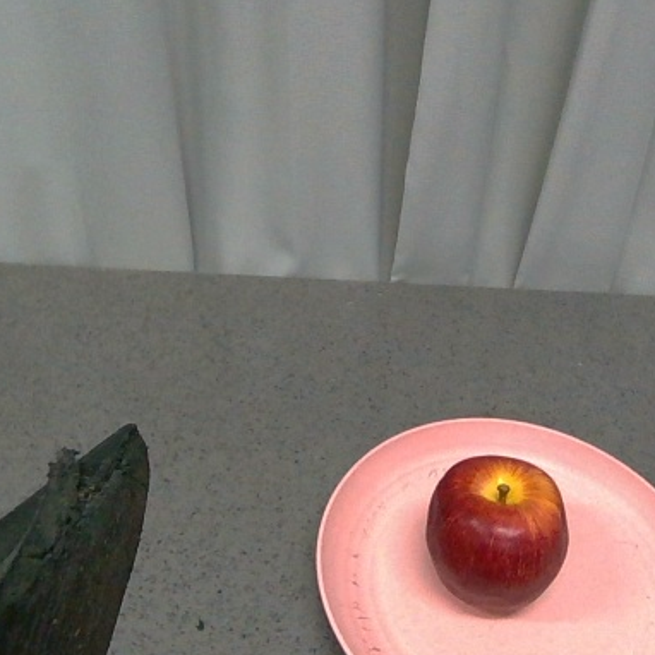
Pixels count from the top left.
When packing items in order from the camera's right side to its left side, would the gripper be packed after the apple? yes
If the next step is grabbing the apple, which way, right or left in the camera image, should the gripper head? right
